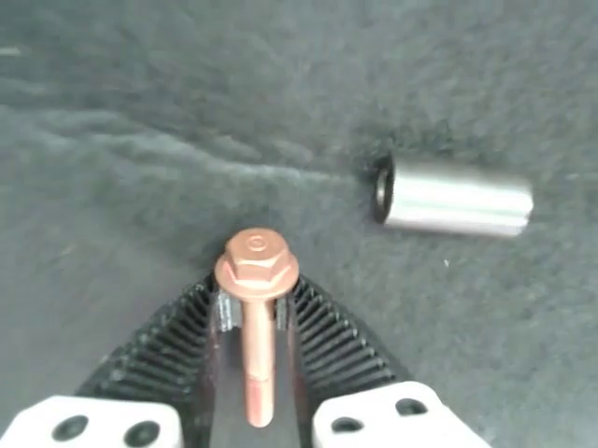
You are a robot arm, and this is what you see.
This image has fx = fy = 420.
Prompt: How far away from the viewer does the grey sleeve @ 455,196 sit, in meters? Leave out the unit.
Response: 0.106

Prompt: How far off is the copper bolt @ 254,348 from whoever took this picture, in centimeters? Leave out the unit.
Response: 12.4

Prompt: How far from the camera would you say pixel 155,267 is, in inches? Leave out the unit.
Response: 5.0

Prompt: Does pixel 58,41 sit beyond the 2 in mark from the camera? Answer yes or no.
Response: Yes

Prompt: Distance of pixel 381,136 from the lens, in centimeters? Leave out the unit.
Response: 10.4

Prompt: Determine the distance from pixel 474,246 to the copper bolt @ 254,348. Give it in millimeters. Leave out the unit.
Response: 69

